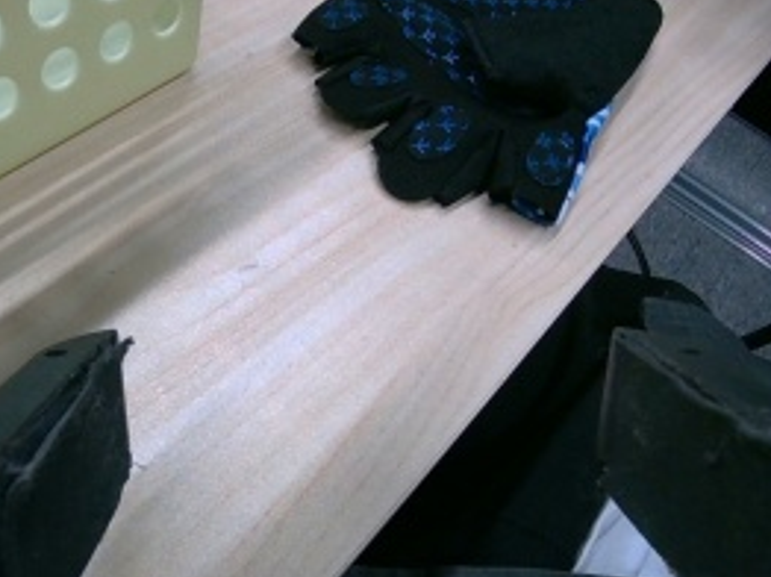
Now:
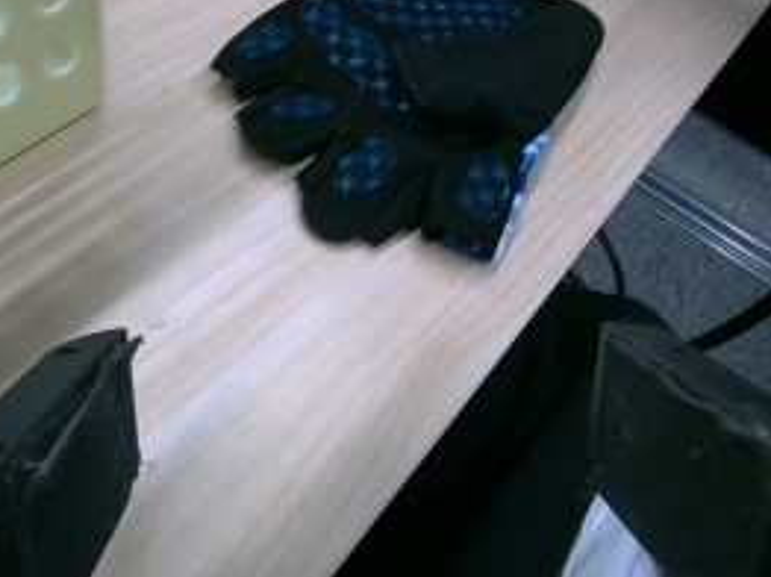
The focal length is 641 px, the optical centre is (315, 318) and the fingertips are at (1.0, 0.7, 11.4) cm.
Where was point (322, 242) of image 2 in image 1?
[396, 201]
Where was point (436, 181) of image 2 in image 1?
[504, 148]
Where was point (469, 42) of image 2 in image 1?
[536, 20]
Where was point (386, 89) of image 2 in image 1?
[456, 63]
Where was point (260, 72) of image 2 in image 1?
[340, 41]
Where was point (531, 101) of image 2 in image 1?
[594, 77]
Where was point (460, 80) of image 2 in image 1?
[529, 55]
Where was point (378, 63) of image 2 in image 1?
[448, 38]
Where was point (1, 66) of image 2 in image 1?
[118, 23]
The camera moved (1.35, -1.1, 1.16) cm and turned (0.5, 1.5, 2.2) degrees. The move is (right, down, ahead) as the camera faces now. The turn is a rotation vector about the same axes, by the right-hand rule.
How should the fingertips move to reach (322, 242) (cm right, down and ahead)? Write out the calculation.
In image 1: (396, 201)
Lens distortion: small
With the camera's turn undone = (396, 201) rotated by (-0.5, -1.5, -2.2) degrees = (374, 204)
Disparity in x = 374 - 322 = 52 px
Pixels from centre = 374 - 315 = 59 px
Depth = (focal length * move right - pixels from centre * move ahead) / disparity = (641 * 1.35 - 59 * 1.16) / 52 = (865.35 - 68.44) / 52 = 796.91 / 52 = 15.3 cm
Right of the camera = (x - centre x) * depth / focal length = (322 - 315) * 15.3 / 641 = 0.2 cm
Down from the camera = (y - centre y) * depth / focal length = (242 - 318) * 15.3 / 641 = -1.8 cm
From the fingertips = (right, down, depth) - fingertips = (0.2, -1.8, 15.3) - (1.0, 0.7, 11.4) = (-0.8, -2.5, 3.9) cm
Between the fingers? no
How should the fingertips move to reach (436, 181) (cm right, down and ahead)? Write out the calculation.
In image 1: (504, 148)
Lens distortion: small
With the camera's turn undone = (504, 148) rotated by (-0.5, -1.5, -2.2) degrees = (479, 148)
Disparity in x = 479 - 436 = 43 px
Pixels from centre = 479 - 315 = 164 px
Depth = (focal length * move right - pixels from centre * move ahead) / disparity = (641 * 1.35 - 164 * 1.16) / 43 = (865.35 - 190.24) / 43 = 675.11 / 43 = 15.7 cm
Right of the camera = (x - centre x) * depth / focal length = (436 - 315) * 15.7 / 641 = 3.0 cm
Down from the camera = (y - centre y) * depth / focal length = (181 - 318) * 15.7 / 641 = -3.4 cm
From the fingertips = (right, down, depth) - fingertips = (3.0, -3.4, 15.7) - (1.0, 0.7, 11.4) = (2.0, -4.1, 4.3) cm
Between the fingers? no
